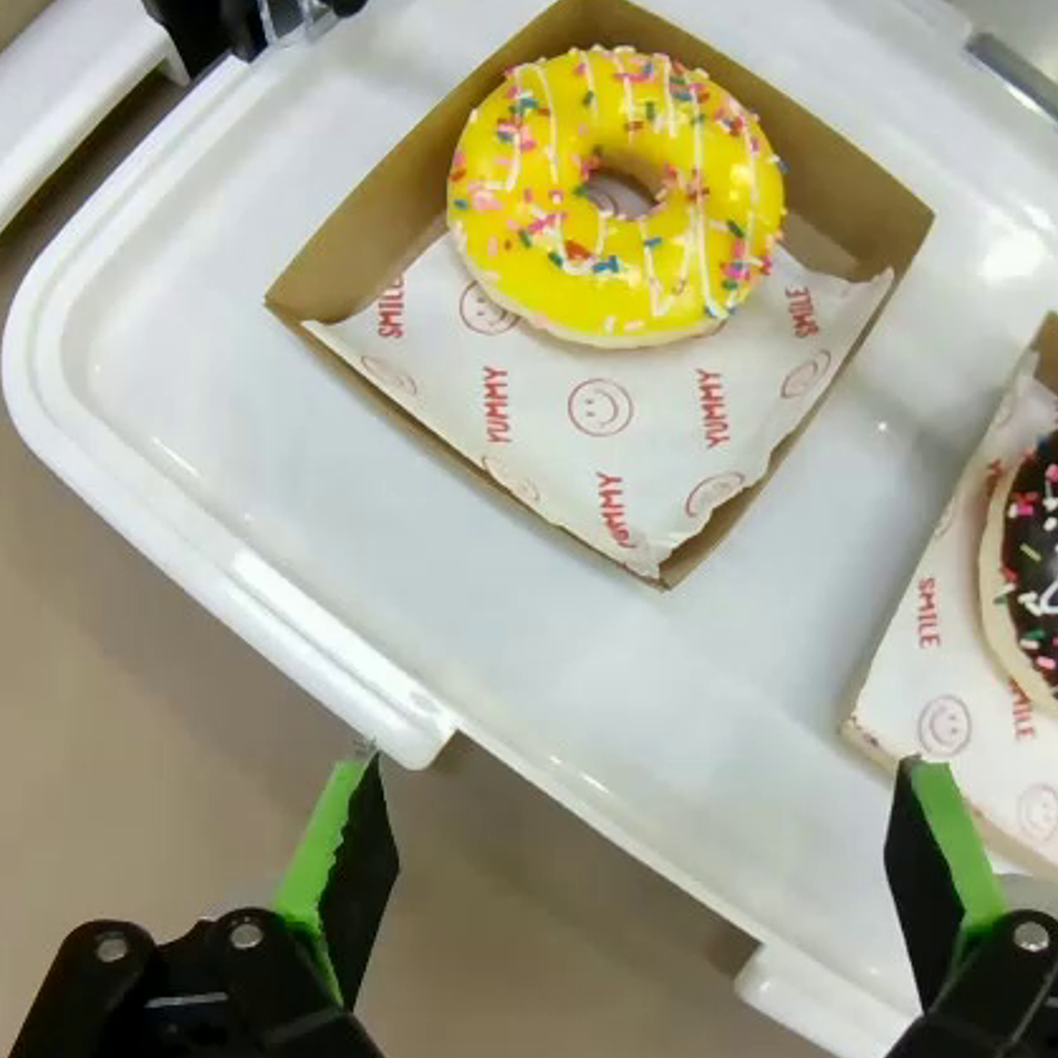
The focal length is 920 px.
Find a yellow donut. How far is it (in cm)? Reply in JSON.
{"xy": [597, 276], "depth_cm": 23.1}
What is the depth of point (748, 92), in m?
0.25
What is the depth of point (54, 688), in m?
0.23
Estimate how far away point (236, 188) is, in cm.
24.8
